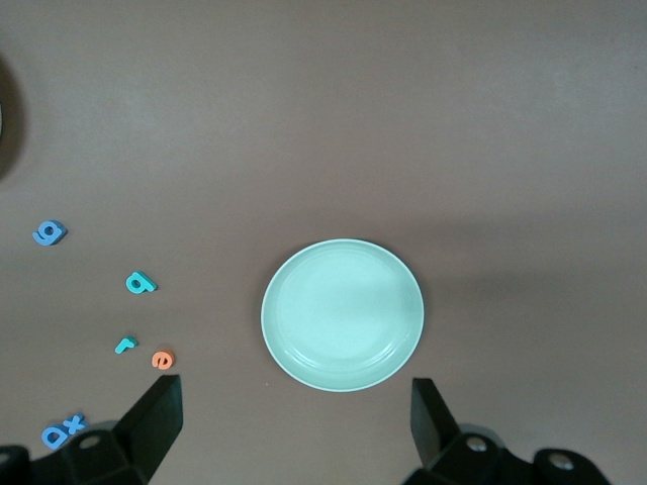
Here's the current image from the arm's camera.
What depth does the camera see point (614, 457) at?
[A] 54.8 centimetres
[B] 6.9 centimetres
[C] 13.8 centimetres
[D] 27.5 centimetres
[A] 54.8 centimetres
I want to know how far point (352, 269) is from the camera.
[A] 30.5 centimetres
[B] 19.2 centimetres
[C] 12.1 centimetres
[D] 48.4 centimetres
[D] 48.4 centimetres
For point (22, 70) and point (430, 390), how much farther from the camera is the first?
[A] 30.0 centimetres
[B] 57.3 centimetres
[A] 30.0 centimetres
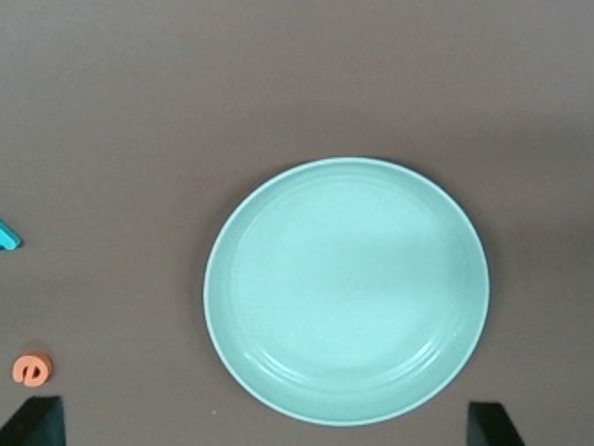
What depth does the camera see point (221, 87) at?
[A] 46.4 centimetres
[B] 65.9 centimetres
[A] 46.4 centimetres
I want to know how far point (396, 276) is from the camera.
[A] 49.7 centimetres
[B] 31.8 centimetres
[A] 49.7 centimetres
For point (437, 434) and point (38, 32), how much farther from the camera is the first?
[A] 14.2 centimetres
[B] 8.3 centimetres
[B] 8.3 centimetres
